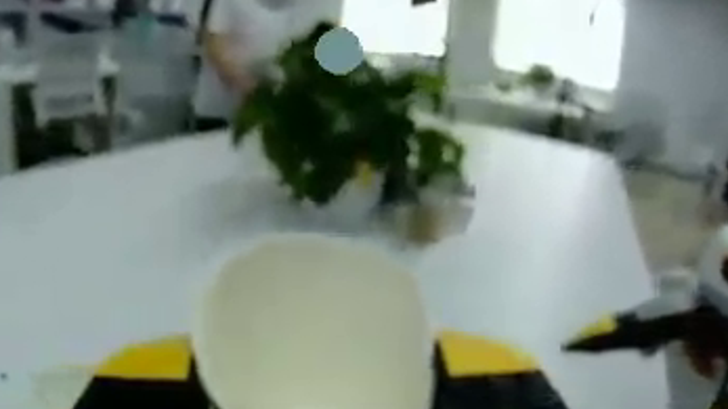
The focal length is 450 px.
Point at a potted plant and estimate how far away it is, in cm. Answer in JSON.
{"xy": [334, 133], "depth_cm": 62.9}
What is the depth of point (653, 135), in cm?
409.7
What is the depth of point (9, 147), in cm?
227.0
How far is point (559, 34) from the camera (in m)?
4.706
